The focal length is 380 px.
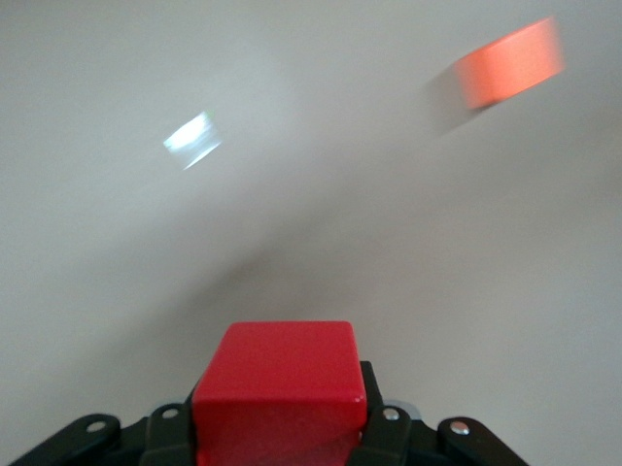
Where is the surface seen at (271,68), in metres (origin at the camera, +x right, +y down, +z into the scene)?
(-0.037, -0.147, 0.325)

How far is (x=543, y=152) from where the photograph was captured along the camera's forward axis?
408mm

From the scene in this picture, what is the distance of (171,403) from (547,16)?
48.0 cm

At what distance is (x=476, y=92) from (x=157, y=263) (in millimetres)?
329

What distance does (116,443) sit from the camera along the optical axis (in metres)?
0.11

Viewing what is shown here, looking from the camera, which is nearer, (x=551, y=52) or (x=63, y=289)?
(x=63, y=289)

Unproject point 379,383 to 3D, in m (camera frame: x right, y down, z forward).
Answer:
(0.070, 0.156, 0.399)

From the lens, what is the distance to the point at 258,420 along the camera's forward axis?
102mm

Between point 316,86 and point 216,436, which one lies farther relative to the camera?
point 316,86

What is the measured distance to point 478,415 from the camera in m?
0.44

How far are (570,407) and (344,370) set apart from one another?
0.51 metres

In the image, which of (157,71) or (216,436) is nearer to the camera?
(216,436)

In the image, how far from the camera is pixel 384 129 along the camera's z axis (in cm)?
35.9

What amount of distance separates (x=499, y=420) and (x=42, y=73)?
1.886ft

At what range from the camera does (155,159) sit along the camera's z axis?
31.3cm

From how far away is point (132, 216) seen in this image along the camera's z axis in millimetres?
315

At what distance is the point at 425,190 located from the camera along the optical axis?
0.38 m
